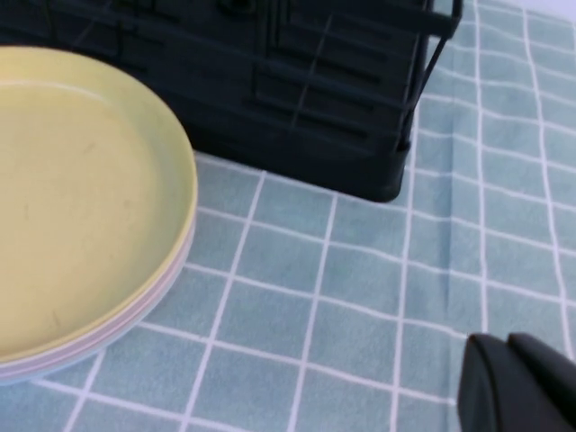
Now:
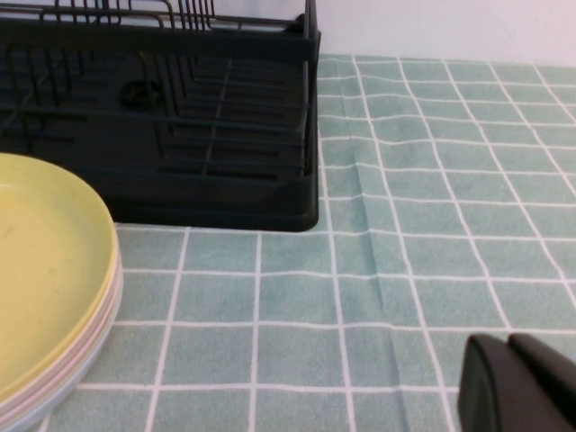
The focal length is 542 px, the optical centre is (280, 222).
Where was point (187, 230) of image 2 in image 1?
[263, 175]
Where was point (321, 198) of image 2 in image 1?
[407, 168]
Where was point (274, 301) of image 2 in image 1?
[339, 276]
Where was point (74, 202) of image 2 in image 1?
[158, 128]
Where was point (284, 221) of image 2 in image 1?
[365, 190]
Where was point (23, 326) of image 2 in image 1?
[93, 253]
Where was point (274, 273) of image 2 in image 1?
[344, 244]
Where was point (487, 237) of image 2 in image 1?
[572, 252]
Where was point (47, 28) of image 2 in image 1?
out of view
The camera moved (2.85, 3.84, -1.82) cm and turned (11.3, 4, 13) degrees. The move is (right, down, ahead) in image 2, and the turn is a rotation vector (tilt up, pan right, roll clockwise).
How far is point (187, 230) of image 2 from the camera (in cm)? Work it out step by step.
In image 1: (263, 175)
Lens distortion: small
Without the rotation = (263, 175) rotated by (-11.3, -4, -13) degrees = (227, 291)
Disparity in y = 291 - 230 = 61 px
Pixels from centre = 291 - 222 = 69 px
Depth = (focal length * move down - pixels from centre * move ahead) / disparity = (542 * 3.84 - 69 * (-1.82)) / 61 = (2081.28 - (-125.58)) / 61 = 2206.86 / 61 = 36.2 cm
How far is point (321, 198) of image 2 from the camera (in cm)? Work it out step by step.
In image 1: (407, 168)
Lens distortion: small
Without the rotation = (407, 168) rotated by (-11.3, -4, -13) degrees = (364, 252)
Disparity in y = 252 - 198 = 54 px
Pixels from centre = 252 - 222 = 30 px
Depth = (focal length * move down - pixels from centre * move ahead) / disparity = (542 * 3.84 - 30 * (-1.82)) / 54 = (2081.28 - (-54.6)) / 54 = 2135.88 / 54 = 39.6 cm
